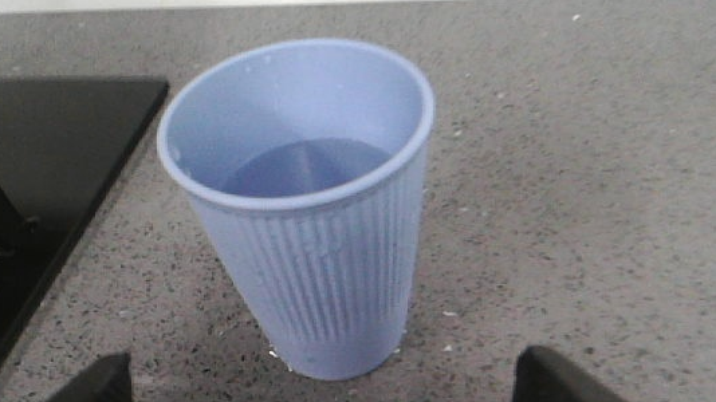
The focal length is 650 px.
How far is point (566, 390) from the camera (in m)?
0.095
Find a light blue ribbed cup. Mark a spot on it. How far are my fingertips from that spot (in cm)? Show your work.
Where the fingertips would meet: pixel (333, 397), depth ≈ 11.7 cm
Light blue ribbed cup: pixel (292, 145), depth ≈ 22.3 cm
Ahead = object depth - fingertip depth = 22.3 - 11.7 = 10.6 cm
Right of the fingertips ≈ -1.3 cm
Down from the fingertips ≈ -5.7 cm
Distance = √(ahead² + right² + down²) = √(10.6² + (-1.3)² + (-5.7)²) = 12.1 cm
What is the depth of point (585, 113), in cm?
34.5
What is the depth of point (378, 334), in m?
0.232
